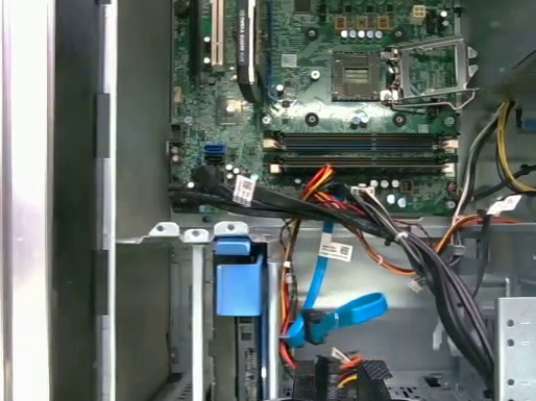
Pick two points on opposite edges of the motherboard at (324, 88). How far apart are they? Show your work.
True span ≈ 24.5 cm
Edge pixels: (173, 85), (467, 91)
Span in the image = √((467 - 173)² + (91 - 85)²) = 294 px
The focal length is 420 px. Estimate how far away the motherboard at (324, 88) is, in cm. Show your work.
Distance = focal length × true span / span in the image = 420 × 24.5 / 294 = 35.0 cm
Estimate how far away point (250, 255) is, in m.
0.22
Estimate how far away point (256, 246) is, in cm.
22.1
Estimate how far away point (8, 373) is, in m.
0.19
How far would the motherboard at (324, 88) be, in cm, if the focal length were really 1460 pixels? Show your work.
Distance = focal length × true span / span in the image = 1460 × 24.5 / 294 = 121.7 cm
